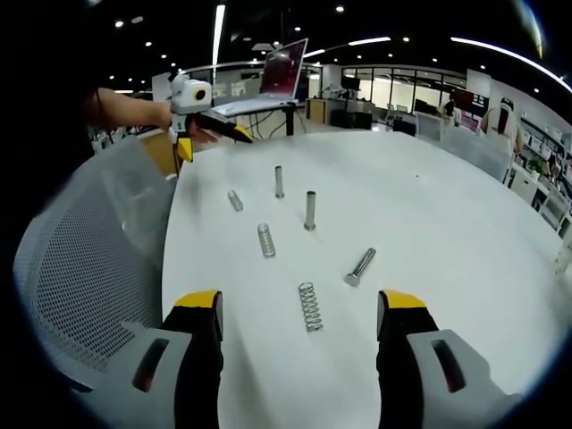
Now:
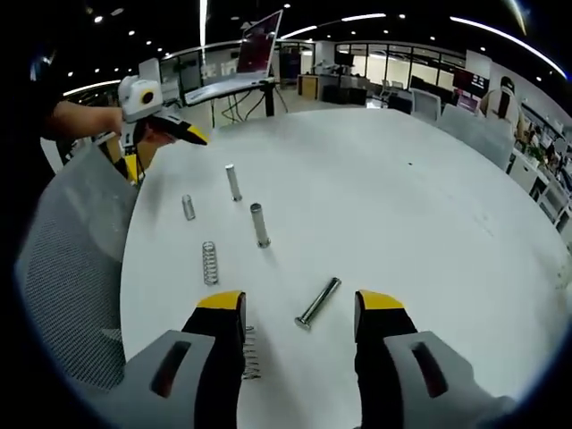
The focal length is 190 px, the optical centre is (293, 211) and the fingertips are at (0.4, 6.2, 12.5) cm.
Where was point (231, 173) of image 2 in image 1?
[278, 172]
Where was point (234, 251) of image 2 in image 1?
[284, 233]
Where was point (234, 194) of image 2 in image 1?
[277, 191]
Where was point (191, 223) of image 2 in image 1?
[240, 213]
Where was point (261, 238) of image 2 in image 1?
[309, 221]
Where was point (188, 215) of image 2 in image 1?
[236, 207]
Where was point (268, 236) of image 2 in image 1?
[313, 221]
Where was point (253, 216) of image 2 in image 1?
[307, 201]
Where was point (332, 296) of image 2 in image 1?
[370, 261]
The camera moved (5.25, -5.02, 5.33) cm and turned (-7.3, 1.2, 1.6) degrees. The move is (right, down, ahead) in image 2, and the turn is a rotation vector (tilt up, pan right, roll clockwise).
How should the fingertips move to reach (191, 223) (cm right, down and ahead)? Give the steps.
Same point in image 1: (240, 213)
Lens distortion: too large to triangulate
Estimated depth ≈ 24.7 cm
Right of the camera ≈ -14.8 cm
Down from the camera ≈ 1.8 cm
From the fingertips = (right, down, depth) - fingertips = (-14.8, 1.8, 24.7) - (0.4, 6.2, 12.5) = (-15.2, -4.4, 12.2) cm
Is that point where the fingertips would close? no
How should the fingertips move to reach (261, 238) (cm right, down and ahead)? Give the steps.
Same point in image 1: (309, 221)
Lens distortion: small
With the camera's turn undone = (309, 221) rotated by (7.3, -1.2, -1.6) degrees = (305, 196)
Parallax in x = 305 - 261 = 44 px
Pixels from centre = 305 - 293 = 12 px
Depth = (focal length × move right - pixels from centre × move ahead) / parallax = (190 × 5.25 - 12 × 5.33) / 44 = (997.5 - 63.96) / 44 = 933.54 / 44 = 21.2 cm
Right of the camera = (x - centre x) × depth / focal length = (261 - 293) × 21.2 / 190 = -3.6 cm
Down from the camera = (y - centre y) × depth / focal length = (238 - 211) × 21.2 / 190 = 3.0 cm
From the fingertips = (right, down, depth) - fingertips = (-3.6, 3.0, 21.2) - (0.4, 6.2, 12.5) = (-4.0, -3.2, 8.7) cm
Is that point where the fingertips would close? no
